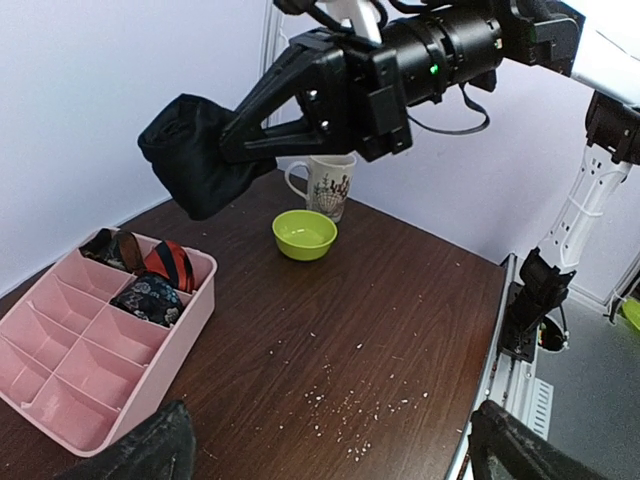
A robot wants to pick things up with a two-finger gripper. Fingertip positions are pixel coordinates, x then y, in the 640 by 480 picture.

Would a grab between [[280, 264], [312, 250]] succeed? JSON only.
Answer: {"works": false, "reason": "slips"}

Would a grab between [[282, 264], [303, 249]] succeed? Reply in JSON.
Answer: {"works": true}

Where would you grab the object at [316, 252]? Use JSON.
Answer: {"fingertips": [[273, 244], [317, 265]]}

